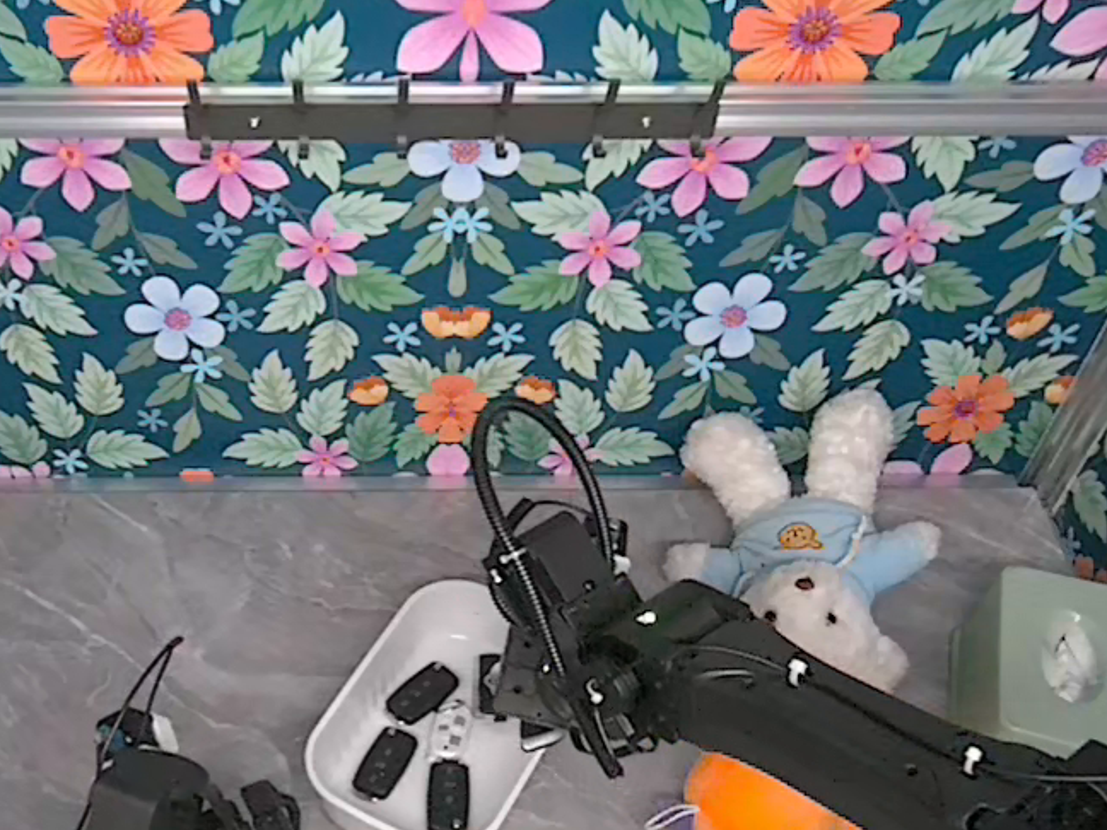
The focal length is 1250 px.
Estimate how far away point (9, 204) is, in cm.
102.7
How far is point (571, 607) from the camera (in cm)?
72.1
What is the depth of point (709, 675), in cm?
63.5
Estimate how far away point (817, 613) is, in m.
1.010
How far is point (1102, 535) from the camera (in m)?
1.185
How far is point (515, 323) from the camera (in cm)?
112.5
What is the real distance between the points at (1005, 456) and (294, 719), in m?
0.763
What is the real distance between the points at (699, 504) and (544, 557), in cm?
52.5
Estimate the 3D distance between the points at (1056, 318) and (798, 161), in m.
0.311
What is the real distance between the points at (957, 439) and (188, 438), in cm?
75.5
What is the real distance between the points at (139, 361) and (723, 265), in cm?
52.8
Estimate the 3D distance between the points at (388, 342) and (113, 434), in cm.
29.1
